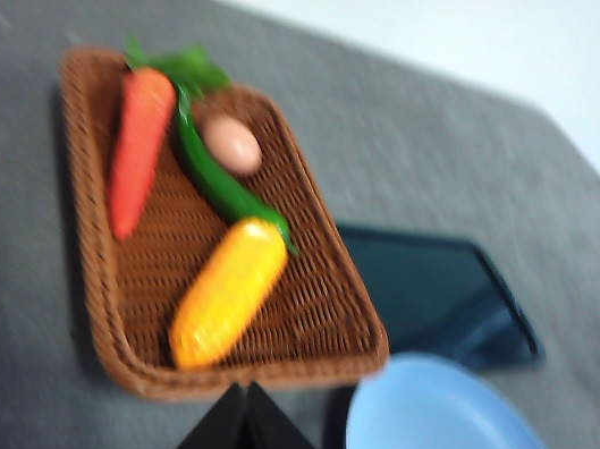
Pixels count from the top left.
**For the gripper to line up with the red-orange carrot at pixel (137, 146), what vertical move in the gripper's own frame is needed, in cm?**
The end-effector-frame vertical offset from the gripper line to the red-orange carrot at pixel (137, 146) comes out to 2.5 cm up.

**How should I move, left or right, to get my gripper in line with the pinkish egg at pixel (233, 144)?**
The pinkish egg at pixel (233, 144) is positioned to the gripper's left.

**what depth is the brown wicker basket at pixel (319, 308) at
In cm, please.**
The brown wicker basket at pixel (319, 308) has a depth from the camera of 38.5 cm.

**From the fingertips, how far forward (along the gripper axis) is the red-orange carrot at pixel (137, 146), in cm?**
Only counting the approach direction, the red-orange carrot at pixel (137, 146) is forward of the fingertip plane by 28.7 cm.

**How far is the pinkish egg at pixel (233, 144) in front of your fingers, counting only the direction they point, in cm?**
In the gripper's forward direction, the gap from the tips to the pinkish egg at pixel (233, 144) measures 35.3 cm.

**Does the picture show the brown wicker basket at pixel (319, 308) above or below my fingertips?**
In the picture, the brown wicker basket at pixel (319, 308) is above the fingertips.

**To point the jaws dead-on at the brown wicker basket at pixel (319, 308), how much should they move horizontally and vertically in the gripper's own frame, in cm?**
The in-plane displacement from the gripper axis to the brown wicker basket at pixel (319, 308) amounts to 5.4 cm right and 8.9 cm down.

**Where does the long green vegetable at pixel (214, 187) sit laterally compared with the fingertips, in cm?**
Centering the tool tip on the long green vegetable at pixel (214, 187) calls for a sideways translation of 2.6 cm left.

